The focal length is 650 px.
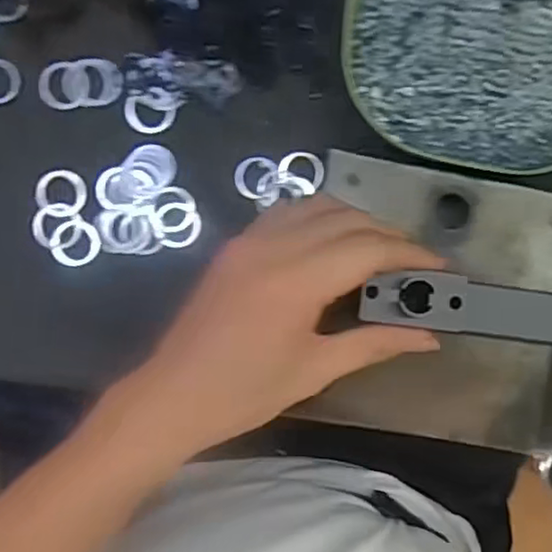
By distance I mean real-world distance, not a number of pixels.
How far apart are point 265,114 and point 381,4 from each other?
0.290 feet

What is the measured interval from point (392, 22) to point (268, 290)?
0.617ft

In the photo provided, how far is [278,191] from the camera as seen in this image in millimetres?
384

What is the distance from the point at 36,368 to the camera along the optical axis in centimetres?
38.6

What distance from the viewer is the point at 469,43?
37.9 cm

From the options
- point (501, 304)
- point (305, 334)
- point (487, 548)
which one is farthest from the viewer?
point (487, 548)

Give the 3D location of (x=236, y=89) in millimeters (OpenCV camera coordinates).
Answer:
(-21, -104, 385)

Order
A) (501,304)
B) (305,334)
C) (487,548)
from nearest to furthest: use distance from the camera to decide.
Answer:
(305,334) < (501,304) < (487,548)

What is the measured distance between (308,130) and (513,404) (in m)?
0.199

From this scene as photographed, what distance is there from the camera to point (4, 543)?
1.092ft

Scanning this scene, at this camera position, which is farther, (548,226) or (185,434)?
(548,226)

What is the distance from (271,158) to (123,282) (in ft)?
0.371

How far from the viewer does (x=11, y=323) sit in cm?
38.6

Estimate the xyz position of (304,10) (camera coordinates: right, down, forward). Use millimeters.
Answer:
(17, -147, 382)

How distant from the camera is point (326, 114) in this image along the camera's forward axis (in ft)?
1.258

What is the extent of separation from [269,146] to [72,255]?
0.129 metres

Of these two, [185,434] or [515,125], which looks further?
[515,125]

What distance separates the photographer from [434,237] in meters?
0.364

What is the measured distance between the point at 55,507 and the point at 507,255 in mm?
278

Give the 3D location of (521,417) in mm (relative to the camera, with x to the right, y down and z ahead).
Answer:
(144, 82, 363)

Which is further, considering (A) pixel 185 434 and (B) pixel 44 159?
(B) pixel 44 159

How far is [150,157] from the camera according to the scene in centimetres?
38.8

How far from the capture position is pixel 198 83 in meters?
0.386
